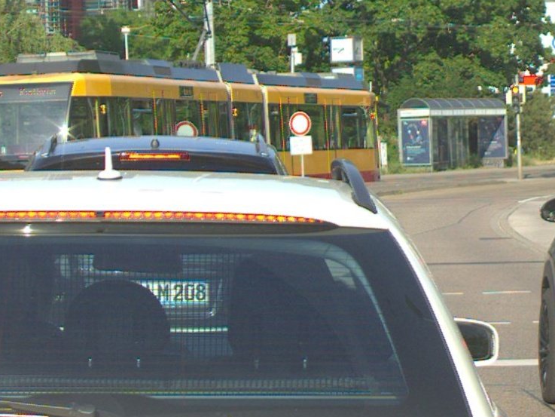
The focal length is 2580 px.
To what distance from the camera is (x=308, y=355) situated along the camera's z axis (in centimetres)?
446

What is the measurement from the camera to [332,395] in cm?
452

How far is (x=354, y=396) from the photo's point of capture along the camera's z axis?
4.55 meters

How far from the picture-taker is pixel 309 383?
4.57 metres

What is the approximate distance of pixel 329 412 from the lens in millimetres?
4538

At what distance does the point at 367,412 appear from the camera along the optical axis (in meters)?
4.57
